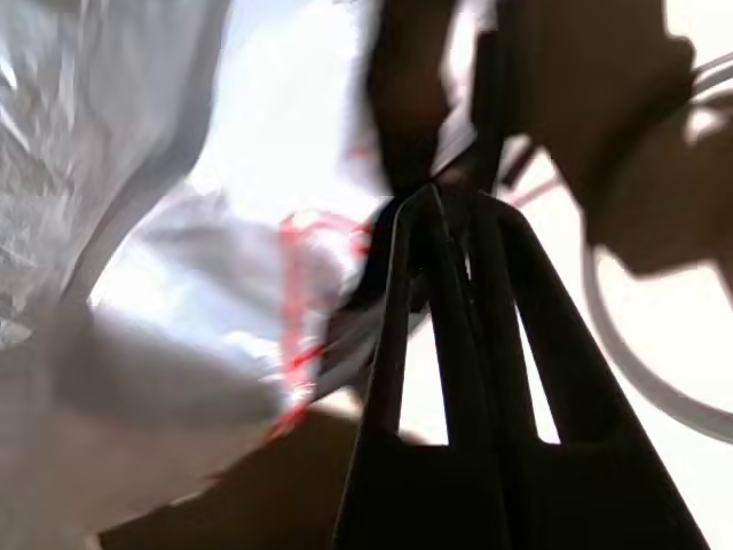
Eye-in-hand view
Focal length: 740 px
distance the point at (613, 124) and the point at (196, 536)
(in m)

0.474 meters

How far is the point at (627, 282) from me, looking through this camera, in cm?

46.8 centimeters

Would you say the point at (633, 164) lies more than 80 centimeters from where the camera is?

No

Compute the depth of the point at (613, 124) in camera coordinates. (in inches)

17.4 inches

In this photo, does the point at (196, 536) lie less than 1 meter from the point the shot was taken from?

Yes

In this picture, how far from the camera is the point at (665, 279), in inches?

18.1 inches

